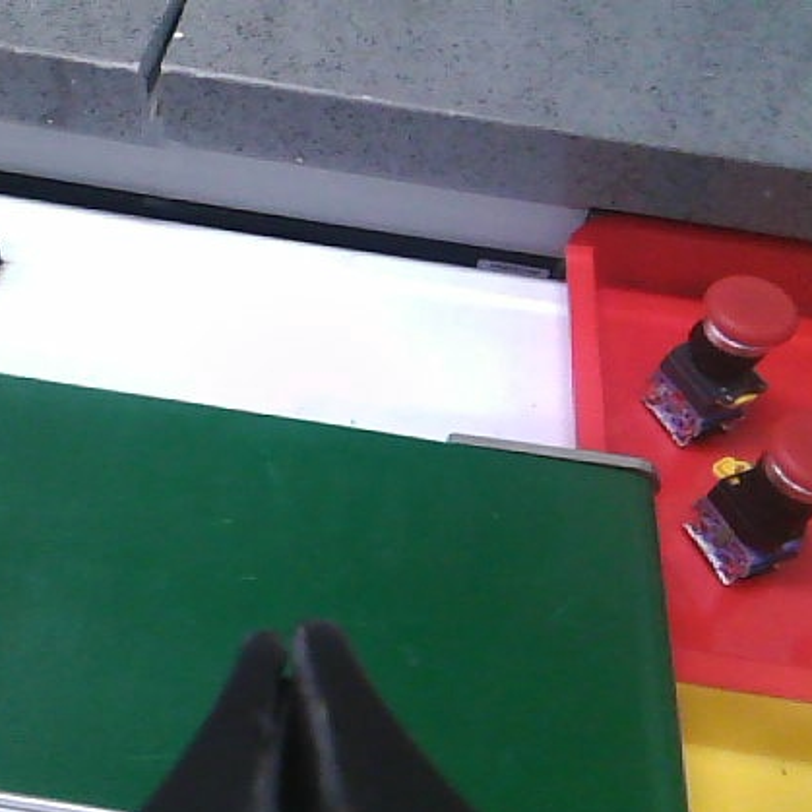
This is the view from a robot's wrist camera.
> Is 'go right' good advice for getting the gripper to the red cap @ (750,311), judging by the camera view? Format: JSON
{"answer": "yes"}
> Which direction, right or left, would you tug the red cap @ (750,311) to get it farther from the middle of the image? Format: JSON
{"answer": "right"}
